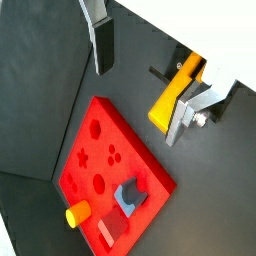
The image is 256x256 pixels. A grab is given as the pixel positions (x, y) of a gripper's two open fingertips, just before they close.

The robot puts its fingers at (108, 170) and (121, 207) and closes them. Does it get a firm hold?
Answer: No

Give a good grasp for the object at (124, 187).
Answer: [[126, 173], [139, 214]]

